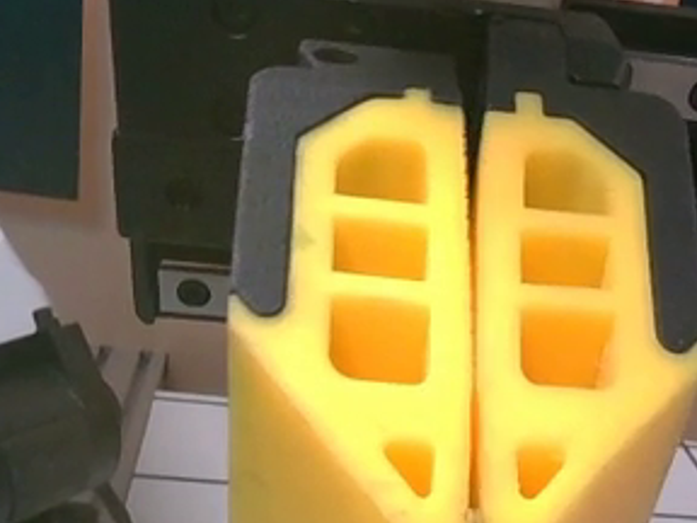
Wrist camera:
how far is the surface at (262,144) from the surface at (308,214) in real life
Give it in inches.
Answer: 0.5 inches.
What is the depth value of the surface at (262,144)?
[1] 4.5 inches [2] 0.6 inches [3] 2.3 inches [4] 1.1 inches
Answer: 1
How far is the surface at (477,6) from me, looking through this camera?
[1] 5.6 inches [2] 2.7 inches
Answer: 1
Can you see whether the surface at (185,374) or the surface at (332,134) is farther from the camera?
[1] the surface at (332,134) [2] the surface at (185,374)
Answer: 2
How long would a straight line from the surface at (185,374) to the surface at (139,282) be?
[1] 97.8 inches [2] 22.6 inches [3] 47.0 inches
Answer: 2
